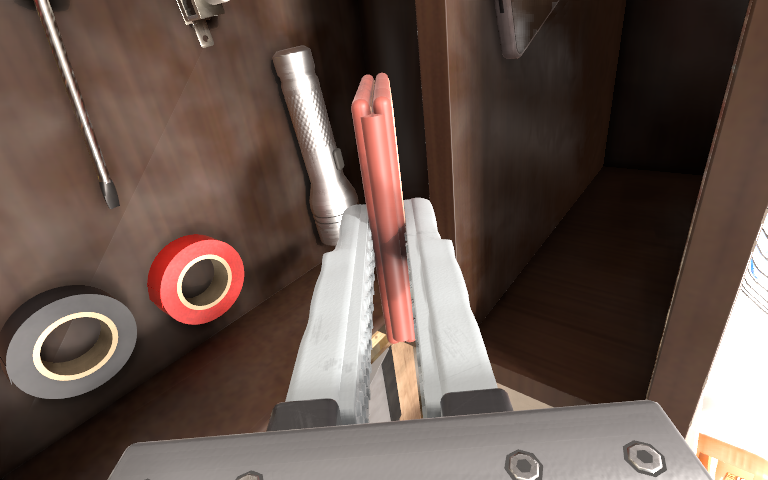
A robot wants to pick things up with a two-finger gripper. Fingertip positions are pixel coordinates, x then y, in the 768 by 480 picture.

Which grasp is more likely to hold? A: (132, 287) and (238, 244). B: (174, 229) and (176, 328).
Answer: A

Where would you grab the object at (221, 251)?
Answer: [[127, 283], [247, 259]]

